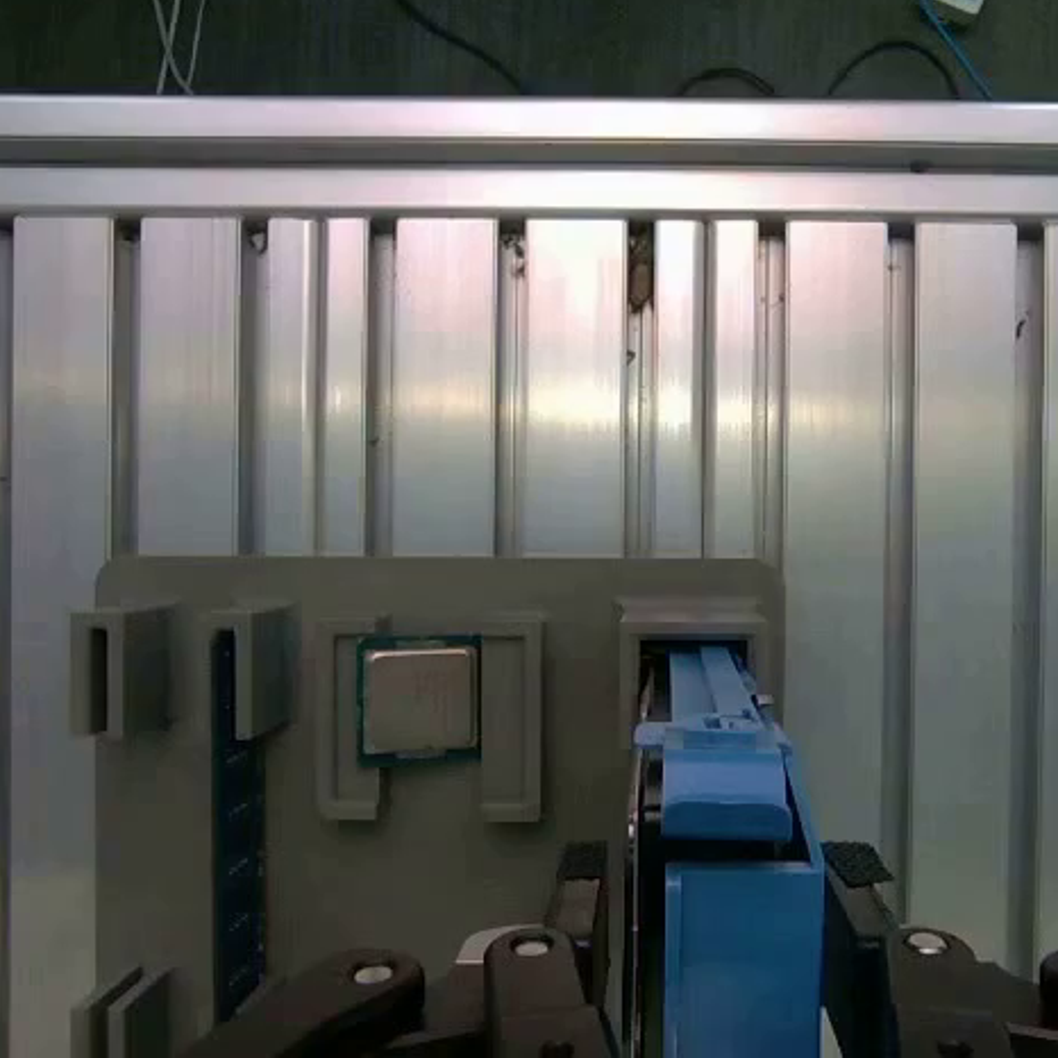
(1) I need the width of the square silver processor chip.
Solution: Roughly 3.1 cm.
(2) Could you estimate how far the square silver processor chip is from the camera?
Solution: About 26.0 cm from the camera.
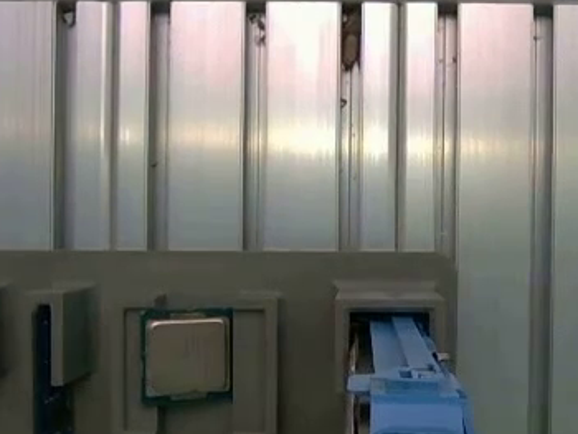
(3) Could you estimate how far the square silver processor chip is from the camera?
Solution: About 25.6 cm from the camera.
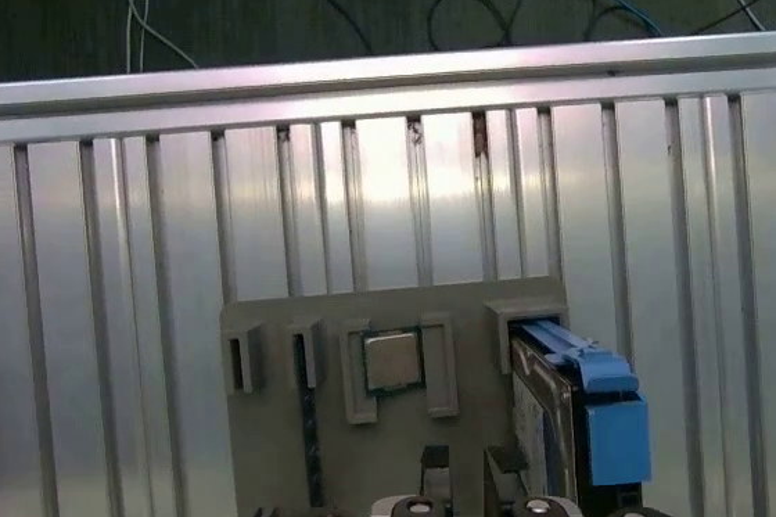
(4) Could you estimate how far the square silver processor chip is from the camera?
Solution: About 32.0 cm from the camera.
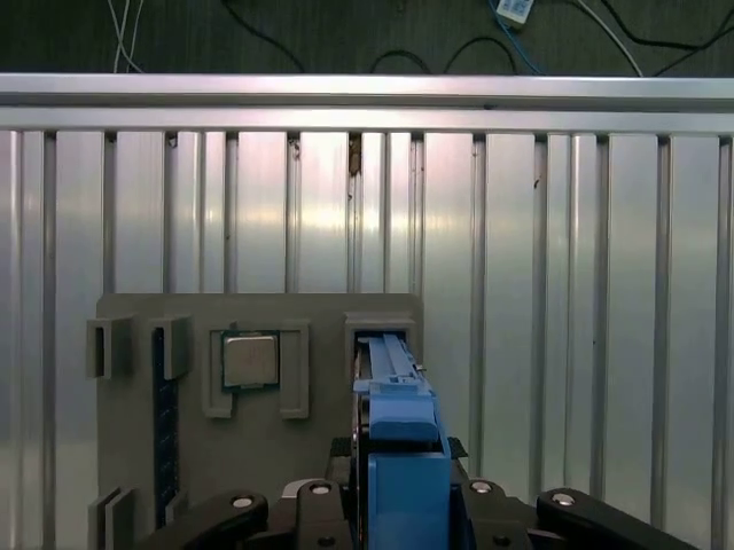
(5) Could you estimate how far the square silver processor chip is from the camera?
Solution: About 27.7 cm from the camera.
